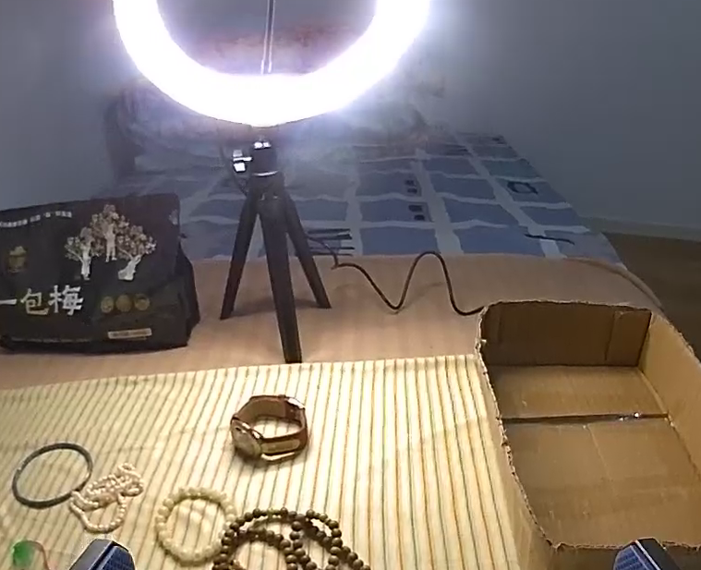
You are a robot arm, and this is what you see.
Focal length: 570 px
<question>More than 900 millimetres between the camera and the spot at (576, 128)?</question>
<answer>yes</answer>
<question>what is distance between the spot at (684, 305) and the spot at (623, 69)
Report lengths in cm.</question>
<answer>Roughly 79.5 centimetres in a straight line.</answer>
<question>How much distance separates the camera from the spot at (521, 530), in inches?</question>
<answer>Roughly 11.4 inches from the viewpoint.</answer>
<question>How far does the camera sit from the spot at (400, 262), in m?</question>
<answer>About 0.721 metres from the camera.</answer>
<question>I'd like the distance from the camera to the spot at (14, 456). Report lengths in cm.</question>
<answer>Roughly 39.7 centimetres.</answer>
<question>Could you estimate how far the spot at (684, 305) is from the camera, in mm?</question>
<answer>Its depth is about 1353 millimetres.</answer>
